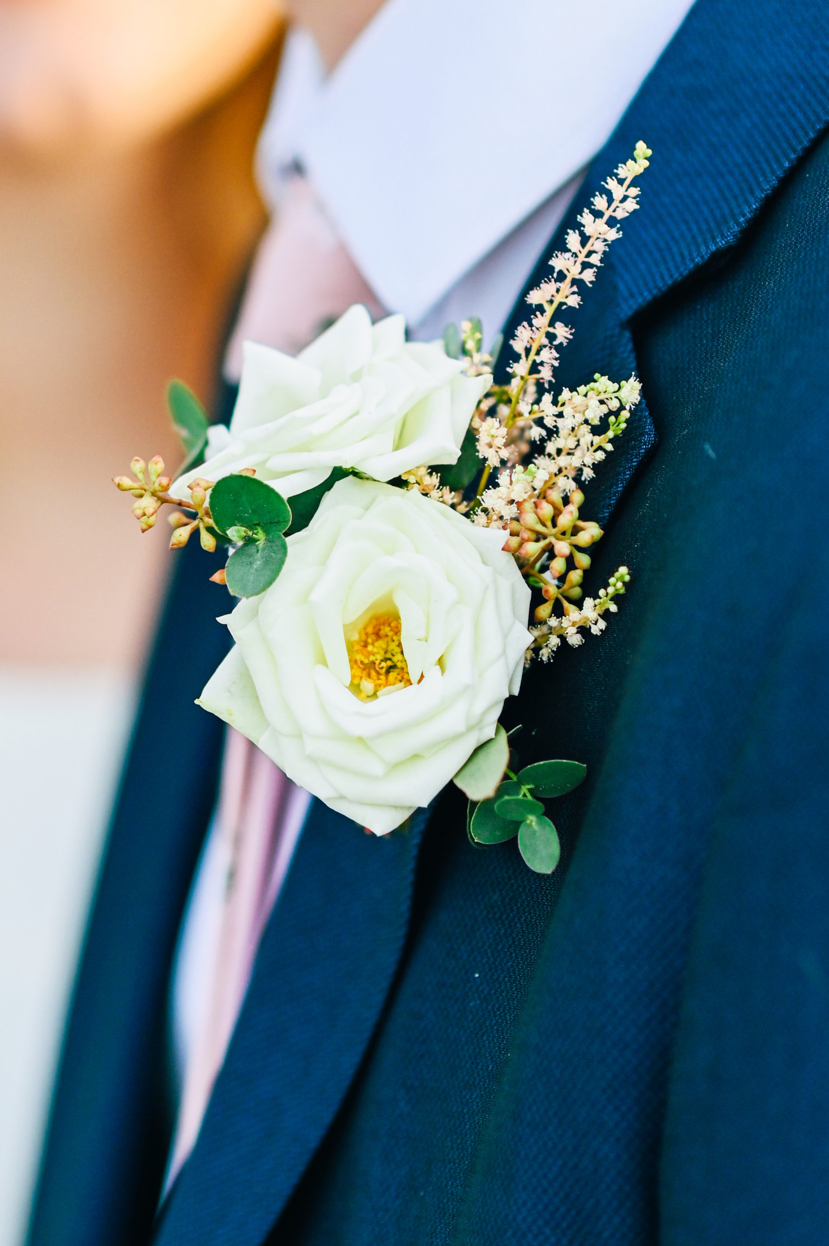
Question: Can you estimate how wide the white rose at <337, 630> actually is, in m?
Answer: 0.050 m

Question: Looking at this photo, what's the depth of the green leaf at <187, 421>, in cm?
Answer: 22.0 cm

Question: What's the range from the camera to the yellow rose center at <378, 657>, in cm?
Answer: 16.6 cm

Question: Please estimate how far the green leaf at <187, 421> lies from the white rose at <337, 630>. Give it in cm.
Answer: 9.1 cm

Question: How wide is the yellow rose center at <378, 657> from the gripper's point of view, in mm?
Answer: 10 mm

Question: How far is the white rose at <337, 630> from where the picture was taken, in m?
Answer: 0.153 m

